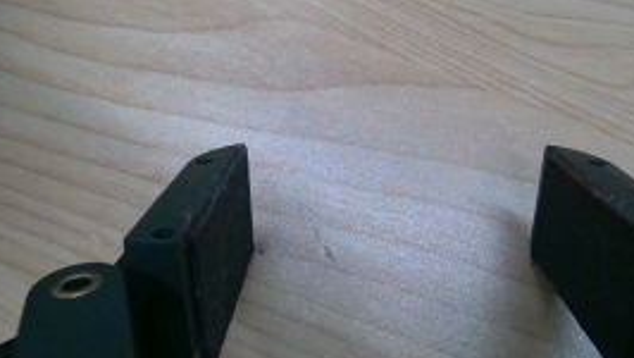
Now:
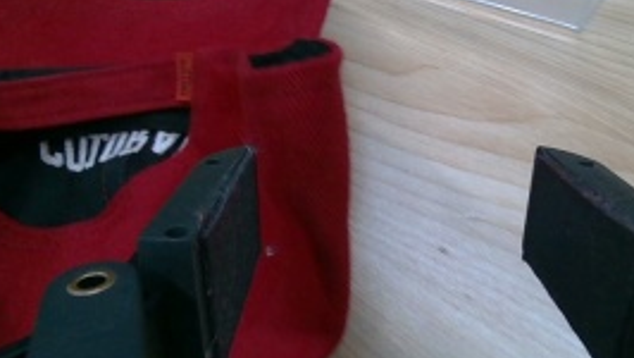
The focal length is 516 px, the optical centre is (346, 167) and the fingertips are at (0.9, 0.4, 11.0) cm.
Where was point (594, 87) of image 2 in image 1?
out of view
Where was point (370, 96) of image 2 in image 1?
[16, 8]
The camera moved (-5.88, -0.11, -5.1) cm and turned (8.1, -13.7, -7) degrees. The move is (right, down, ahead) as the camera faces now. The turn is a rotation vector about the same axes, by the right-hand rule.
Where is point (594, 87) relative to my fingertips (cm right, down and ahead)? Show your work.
Same point in image 1: out of view, so can't triangulate
Depth ≈ 19.8 cm
Right of the camera = (x - centre x) × depth / focal length = (594 - 346) × 19.8 / 516 = 9.5 cm
Down from the camera = (y - centre y) × depth / focal length = (87 - 167) × 19.8 / 516 = -3.1 cm
From the fingertips = (right, down, depth) - fingertips = (9.5, -3.1, 19.8) - (0.9, 0.4, 11.0) = (8.6, -3.5, 8.8) cm
Would closing now pinch that exact spot? no
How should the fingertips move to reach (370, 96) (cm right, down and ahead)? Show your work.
Same point in image 1: (16, 8)
Lens distortion: small
Corrected for the turn = (16, 8) rotated by (-8.1, 13.7, 7) degrees = (191, 71)
Shift in x = 191 - 370 = -179 px
Pixels from centre = 191 - 346 = -155 px
Depth = (focal length × move right - pixels from centre × move ahead) / shift = (516 × (-5.88) - (-155) × (-5.1)) / (-179) = (-3034.08 - 790.5) / (-179) = -3824.58 / (-179) = 21.4 cm
Right of the camera = (x - centre x) × depth / focal length = (370 - 346) × 21.4 / 516 = 1.0 cm
Down from the camera = (y - centre y) × depth / focal length = (96 - 167) × 21.4 / 516 = -2.9 cm
From the fingertips = (right, down, depth) - fingertips = (1.0, -2.9, 21.4) - (0.9, 0.4, 11.0) = (0.1, -3.3, 10.4) cm
Would closing now pinch that exact spot? no
